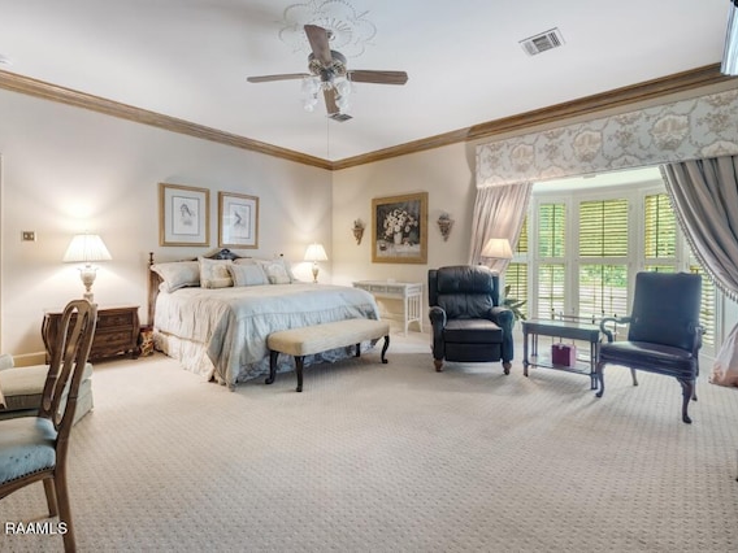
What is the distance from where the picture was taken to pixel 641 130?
13.3 ft

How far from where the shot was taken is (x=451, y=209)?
5.72 meters

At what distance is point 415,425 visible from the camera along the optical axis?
2764 millimetres

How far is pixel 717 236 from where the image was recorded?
365cm

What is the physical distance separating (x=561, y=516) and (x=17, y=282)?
204 inches

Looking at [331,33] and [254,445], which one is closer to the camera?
[254,445]

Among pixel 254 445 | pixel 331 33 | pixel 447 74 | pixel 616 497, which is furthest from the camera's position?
pixel 447 74

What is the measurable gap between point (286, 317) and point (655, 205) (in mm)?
4469

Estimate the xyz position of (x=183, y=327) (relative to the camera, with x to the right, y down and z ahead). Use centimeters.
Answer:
(-202, 56, 420)

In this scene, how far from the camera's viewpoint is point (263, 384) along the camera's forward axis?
3625 millimetres

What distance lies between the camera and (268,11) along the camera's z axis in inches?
114

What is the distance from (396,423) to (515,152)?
12.5 feet

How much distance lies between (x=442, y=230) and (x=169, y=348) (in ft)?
13.0

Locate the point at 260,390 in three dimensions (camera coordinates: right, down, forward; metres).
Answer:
(-0.98, 1.03, 3.49)

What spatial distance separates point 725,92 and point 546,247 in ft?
7.87

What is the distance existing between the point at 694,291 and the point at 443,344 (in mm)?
2159

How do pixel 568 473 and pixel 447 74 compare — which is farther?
pixel 447 74

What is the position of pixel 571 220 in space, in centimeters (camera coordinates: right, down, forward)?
(277, -78, 534)

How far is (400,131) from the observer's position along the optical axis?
18.2 feet

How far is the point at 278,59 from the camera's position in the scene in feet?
11.7

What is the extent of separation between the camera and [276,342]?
3.56 m

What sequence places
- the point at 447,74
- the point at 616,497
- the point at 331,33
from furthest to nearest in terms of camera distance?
the point at 447,74
the point at 331,33
the point at 616,497

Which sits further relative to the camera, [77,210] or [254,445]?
[77,210]
